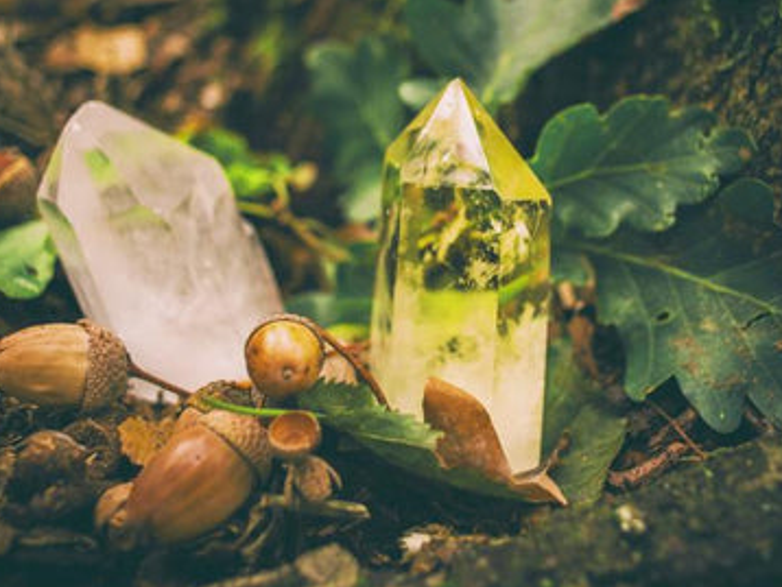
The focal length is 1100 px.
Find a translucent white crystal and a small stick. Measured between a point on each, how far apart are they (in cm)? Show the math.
Translucent white crystal: pixel (464, 271), depth: about 19.1 cm
Small stick: pixel (341, 354), depth: about 19.1 cm
Difference across the image: about 2.6 cm
Depth difference = 19.1 - 19.1 = 0.0 cm
Straight-line distance = sqrt(difference across the image^2 + depth difference^2) = sqrt(2.6^2 + 0.0^2) = 2.6 cm
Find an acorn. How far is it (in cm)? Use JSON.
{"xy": [197, 478], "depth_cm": 17.2}
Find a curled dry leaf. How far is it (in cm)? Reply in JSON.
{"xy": [479, 444], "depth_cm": 18.1}
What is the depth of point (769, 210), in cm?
20.2
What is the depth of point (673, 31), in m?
0.229
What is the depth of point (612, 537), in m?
0.169
